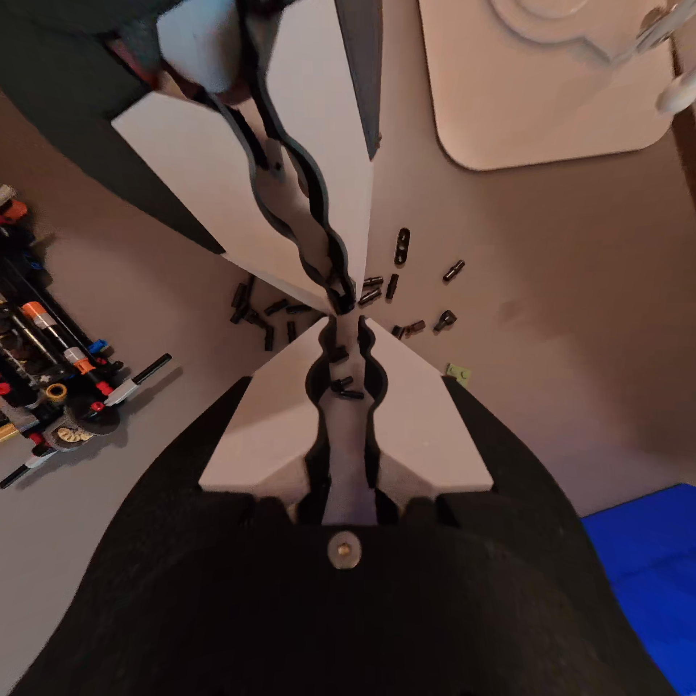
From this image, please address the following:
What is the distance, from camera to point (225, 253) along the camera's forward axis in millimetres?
102

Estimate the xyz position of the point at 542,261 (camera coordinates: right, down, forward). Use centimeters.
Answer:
(13.5, -6.0, 20.3)

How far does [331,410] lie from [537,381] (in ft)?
0.479

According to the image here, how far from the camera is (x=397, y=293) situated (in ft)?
0.644

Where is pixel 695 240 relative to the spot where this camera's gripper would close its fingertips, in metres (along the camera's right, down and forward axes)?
(0.250, -0.062, 0.058)

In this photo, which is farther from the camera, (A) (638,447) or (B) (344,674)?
(A) (638,447)

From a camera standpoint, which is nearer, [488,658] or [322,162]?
[488,658]

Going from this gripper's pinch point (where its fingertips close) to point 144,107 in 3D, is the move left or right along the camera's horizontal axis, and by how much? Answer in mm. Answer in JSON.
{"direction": "left", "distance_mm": 51}

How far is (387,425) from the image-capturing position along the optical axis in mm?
77

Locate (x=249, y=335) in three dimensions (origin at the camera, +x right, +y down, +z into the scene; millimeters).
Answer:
(-64, -8, 189)

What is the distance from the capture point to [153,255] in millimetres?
182

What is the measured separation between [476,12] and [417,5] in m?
0.038

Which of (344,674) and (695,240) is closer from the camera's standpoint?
(344,674)

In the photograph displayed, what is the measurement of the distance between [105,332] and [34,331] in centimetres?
3.2

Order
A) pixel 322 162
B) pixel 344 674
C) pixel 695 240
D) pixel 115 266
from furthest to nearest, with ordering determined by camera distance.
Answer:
1. pixel 695 240
2. pixel 115 266
3. pixel 322 162
4. pixel 344 674

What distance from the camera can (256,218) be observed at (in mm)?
98

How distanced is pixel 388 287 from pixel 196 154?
13.1 cm

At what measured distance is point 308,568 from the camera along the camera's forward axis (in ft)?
0.155

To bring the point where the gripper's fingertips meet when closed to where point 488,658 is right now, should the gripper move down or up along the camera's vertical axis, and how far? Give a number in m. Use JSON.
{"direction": "down", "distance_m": 0.056}

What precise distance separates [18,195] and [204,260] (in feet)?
0.368

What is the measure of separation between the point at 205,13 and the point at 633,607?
288 millimetres

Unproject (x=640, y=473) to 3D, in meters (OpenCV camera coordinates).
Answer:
(0.216, 0.092, 0.215)

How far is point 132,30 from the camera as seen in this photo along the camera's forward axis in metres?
0.064

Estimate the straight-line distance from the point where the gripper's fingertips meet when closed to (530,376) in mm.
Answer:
143

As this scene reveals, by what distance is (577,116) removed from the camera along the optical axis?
0.196 meters

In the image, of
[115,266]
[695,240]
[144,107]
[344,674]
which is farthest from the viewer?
[695,240]

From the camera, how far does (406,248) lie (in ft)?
0.626
